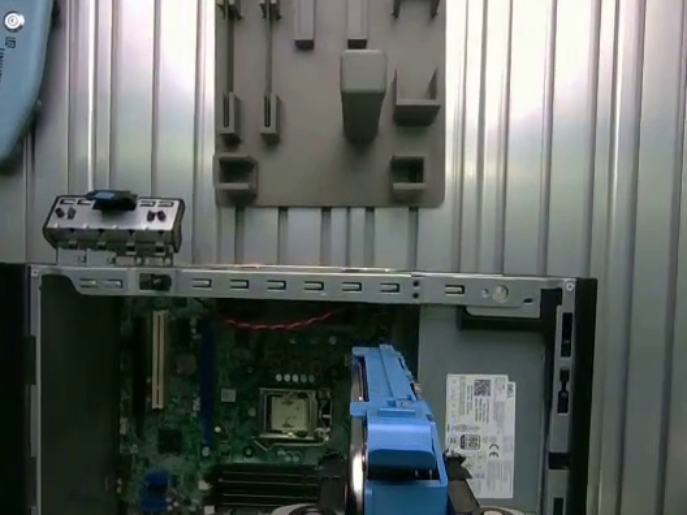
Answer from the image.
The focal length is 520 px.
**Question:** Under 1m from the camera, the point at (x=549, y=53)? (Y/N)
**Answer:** Y.

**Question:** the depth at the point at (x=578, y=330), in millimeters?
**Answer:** ~299mm.

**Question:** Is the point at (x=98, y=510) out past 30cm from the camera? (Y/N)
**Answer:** Y.

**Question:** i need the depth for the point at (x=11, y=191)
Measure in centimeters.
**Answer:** ~48.3cm.

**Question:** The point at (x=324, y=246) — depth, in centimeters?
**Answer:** ~47.4cm.

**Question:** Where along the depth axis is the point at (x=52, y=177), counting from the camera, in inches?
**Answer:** ~19.0in.

